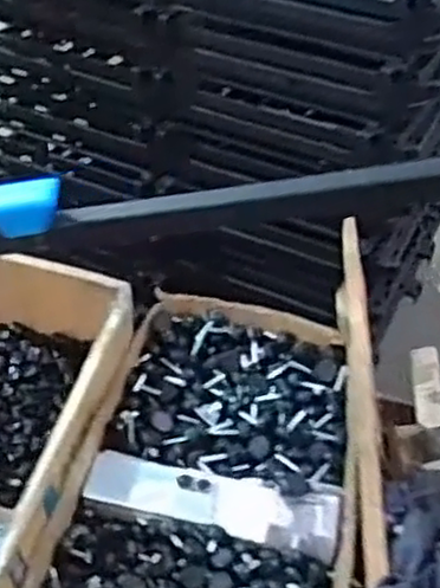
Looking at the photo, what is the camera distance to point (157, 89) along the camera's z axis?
69.80 inches

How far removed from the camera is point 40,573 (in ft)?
2.904

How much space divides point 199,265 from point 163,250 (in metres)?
0.092

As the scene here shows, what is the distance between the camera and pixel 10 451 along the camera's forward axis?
1103mm

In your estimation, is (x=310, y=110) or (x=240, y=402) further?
(x=310, y=110)

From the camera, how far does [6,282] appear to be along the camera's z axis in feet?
4.027

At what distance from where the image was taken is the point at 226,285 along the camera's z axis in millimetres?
1949

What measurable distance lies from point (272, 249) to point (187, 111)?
1.161ft

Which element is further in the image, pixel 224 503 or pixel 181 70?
pixel 181 70

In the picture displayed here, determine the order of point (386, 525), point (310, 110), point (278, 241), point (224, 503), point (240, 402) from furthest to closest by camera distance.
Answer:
point (278, 241) → point (310, 110) → point (240, 402) → point (224, 503) → point (386, 525)

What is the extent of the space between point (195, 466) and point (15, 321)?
0.381m

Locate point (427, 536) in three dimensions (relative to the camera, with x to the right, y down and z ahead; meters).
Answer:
(0.216, 0.254, 0.884)

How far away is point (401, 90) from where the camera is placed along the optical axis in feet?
5.264

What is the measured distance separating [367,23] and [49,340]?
789mm

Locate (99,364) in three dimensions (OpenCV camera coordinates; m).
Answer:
(-0.154, 0.091, 1.057)

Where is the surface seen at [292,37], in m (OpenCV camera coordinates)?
(0.136, -0.488, 1.620)

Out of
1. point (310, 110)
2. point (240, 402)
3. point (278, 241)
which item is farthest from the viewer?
point (278, 241)

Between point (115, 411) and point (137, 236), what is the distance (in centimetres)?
90.4

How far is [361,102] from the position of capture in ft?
5.252

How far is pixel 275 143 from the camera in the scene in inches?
68.45

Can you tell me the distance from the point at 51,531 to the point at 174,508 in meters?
0.156

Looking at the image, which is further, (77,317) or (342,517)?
(77,317)

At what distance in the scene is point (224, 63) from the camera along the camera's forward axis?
1713 mm
